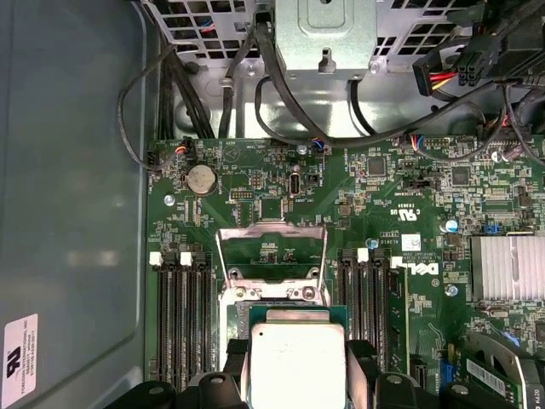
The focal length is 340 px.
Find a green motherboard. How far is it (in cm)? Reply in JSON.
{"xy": [392, 216], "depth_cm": 23.4}
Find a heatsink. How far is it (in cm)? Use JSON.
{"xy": [509, 262], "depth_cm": 22.1}
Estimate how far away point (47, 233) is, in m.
0.138
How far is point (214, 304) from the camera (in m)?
0.232
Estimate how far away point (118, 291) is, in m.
0.203
